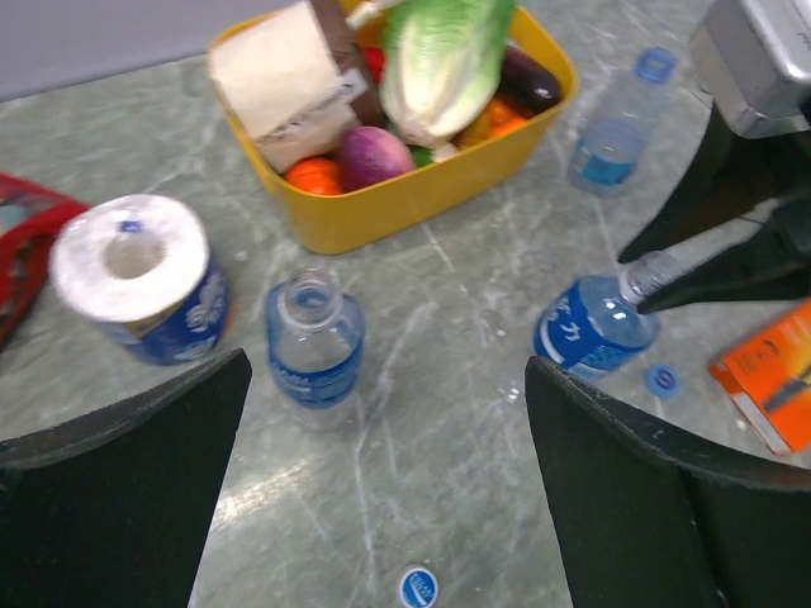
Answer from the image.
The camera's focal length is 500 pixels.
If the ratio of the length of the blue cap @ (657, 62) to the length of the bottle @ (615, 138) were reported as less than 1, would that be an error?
no

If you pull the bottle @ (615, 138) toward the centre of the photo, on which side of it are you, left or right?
left

